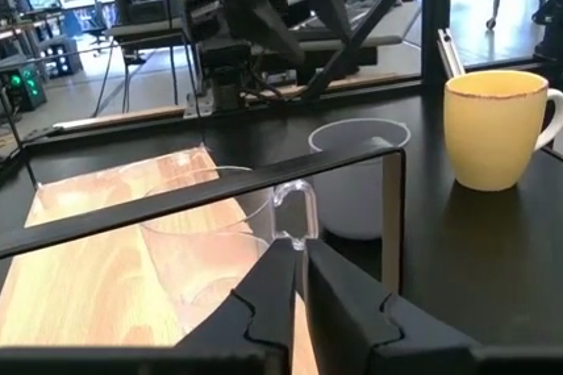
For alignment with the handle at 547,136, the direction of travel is right.
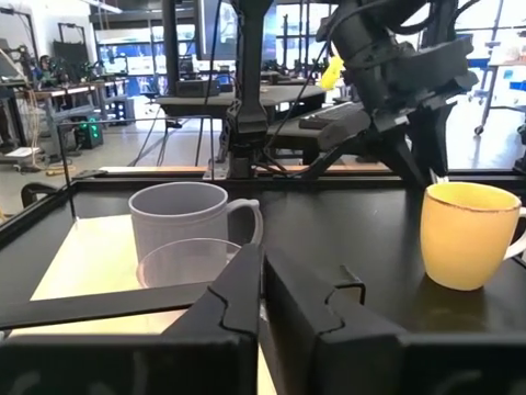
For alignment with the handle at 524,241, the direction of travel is right.
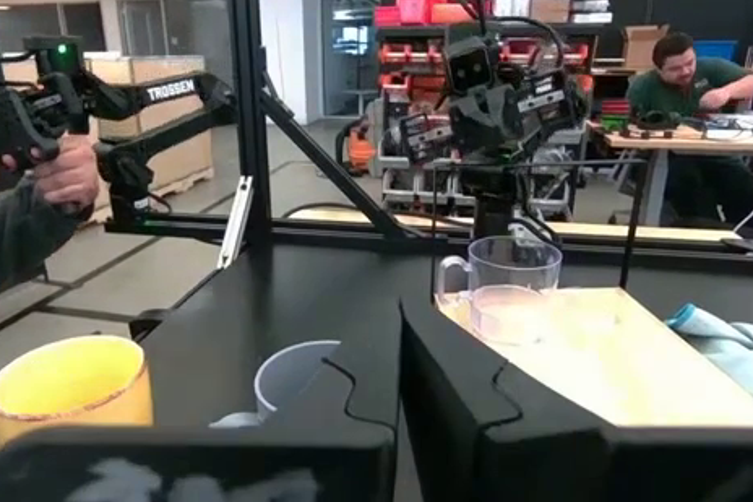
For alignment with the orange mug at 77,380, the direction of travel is left.
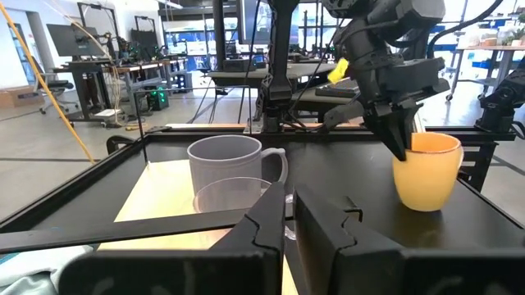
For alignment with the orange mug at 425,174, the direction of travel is right.
